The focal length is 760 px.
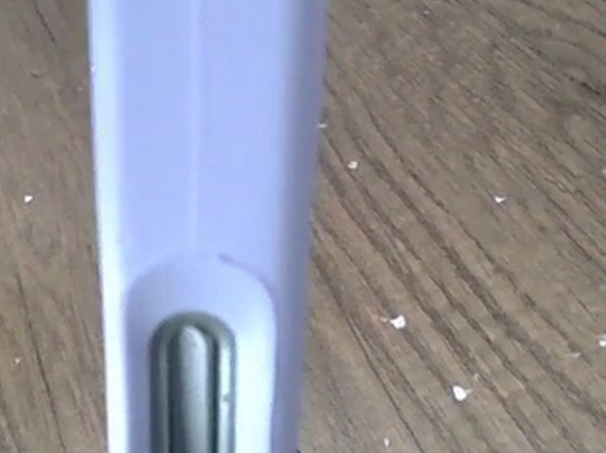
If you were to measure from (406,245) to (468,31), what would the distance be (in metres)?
0.093

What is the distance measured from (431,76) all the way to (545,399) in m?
0.133

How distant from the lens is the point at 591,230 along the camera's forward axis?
10.58 inches

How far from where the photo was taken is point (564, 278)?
0.874ft

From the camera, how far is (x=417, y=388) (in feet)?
0.892

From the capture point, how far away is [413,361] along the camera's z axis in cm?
27.6

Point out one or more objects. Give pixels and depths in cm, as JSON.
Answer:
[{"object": "grey side button", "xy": [193, 436], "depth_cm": 5.3}]

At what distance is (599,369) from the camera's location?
0.253m

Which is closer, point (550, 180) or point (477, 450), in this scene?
point (477, 450)

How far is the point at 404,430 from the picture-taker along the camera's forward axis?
0.881ft

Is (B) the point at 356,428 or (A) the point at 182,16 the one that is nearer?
(A) the point at 182,16

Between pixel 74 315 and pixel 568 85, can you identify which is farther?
pixel 74 315

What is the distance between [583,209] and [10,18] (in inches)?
13.85

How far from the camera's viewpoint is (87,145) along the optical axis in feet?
1.248

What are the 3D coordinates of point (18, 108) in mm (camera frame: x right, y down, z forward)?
(-164, -68, 415)

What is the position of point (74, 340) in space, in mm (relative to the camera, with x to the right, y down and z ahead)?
(-106, 53, 340)

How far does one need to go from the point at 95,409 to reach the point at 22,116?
18.3 cm

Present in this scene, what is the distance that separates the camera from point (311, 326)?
0.296m
